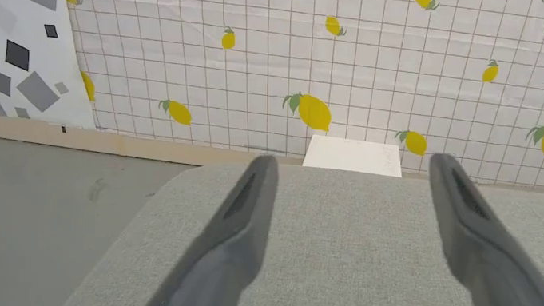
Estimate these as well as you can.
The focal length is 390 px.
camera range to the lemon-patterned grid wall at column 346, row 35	0.792 m
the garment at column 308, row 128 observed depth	Not in this picture
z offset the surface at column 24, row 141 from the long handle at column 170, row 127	Not visible
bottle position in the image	Not in view
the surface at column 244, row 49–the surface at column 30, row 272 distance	0.577 m
